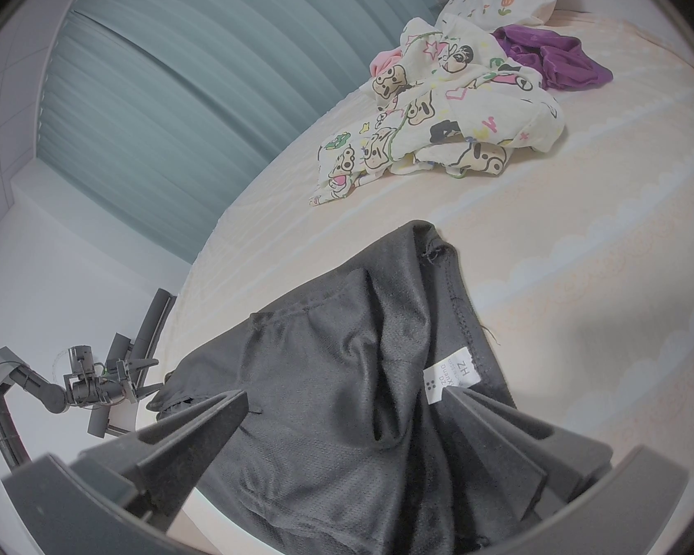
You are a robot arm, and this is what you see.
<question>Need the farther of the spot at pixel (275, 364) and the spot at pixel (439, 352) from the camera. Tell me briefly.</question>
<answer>Farther: the spot at pixel (275, 364)</answer>
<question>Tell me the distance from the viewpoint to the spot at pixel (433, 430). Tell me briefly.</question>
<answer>Somewhere near 81mm.</answer>
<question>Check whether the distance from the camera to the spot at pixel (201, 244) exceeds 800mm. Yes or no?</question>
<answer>Yes</answer>
